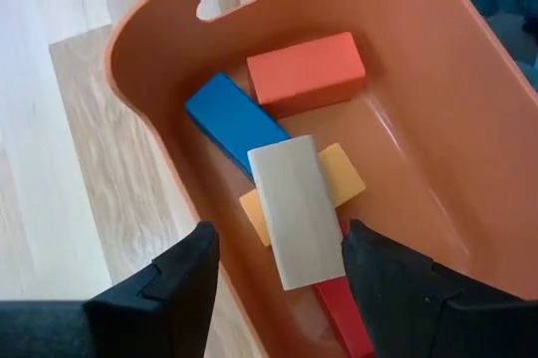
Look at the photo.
the red tray at (x=486, y=129) forward offset from the fingertips along the gripper's axis:
0.045 m
required lateral move for the red tray at (x=486, y=129):
Right
gripper line to the red tray at (x=486, y=129), vertical (wrist cam):
Up 0.029 m
